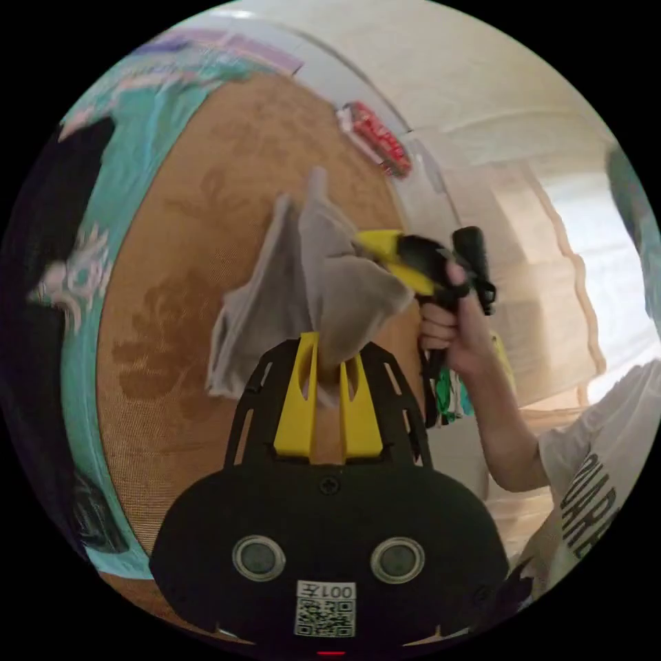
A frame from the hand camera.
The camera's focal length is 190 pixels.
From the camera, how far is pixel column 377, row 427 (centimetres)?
Around 7.0 cm.
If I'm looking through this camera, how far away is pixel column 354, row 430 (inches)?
Around 2.7 in.
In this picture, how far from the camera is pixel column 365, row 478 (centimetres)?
Around 4.8 cm.
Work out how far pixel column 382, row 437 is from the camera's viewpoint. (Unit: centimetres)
Around 6.7 cm.
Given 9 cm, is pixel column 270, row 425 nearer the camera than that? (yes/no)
Yes.
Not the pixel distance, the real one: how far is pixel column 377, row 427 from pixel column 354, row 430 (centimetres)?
Around 0.9 cm.
